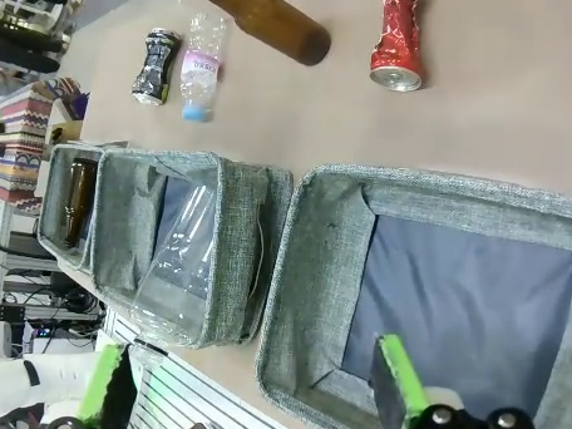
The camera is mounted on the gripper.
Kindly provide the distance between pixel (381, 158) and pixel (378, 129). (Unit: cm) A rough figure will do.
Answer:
3 cm
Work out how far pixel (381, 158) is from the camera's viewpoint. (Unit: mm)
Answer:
458 mm
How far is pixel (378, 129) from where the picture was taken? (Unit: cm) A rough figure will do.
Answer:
47 cm
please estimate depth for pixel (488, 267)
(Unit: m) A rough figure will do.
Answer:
0.36 m
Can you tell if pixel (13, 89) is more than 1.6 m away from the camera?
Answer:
Yes
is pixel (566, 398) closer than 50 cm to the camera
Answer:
Yes
